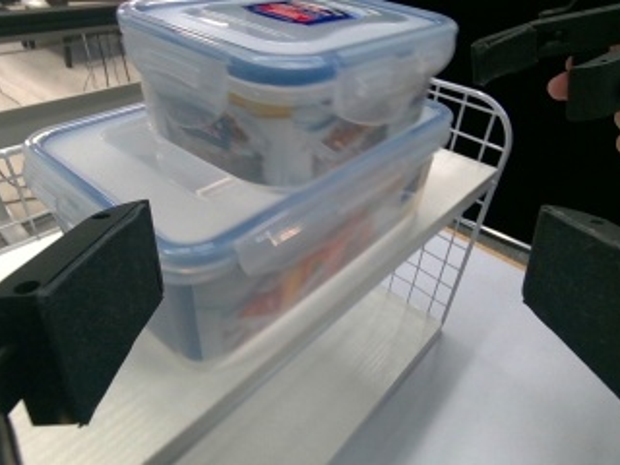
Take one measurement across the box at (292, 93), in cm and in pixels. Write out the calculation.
Physical size ≈ 12.8 cm
Endpoints: (144, 93), (423, 93)
Size in pixels = 423 − 144 = 279 px
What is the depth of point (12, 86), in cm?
249.2
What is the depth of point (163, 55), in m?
0.160
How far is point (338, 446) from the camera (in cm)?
33.8
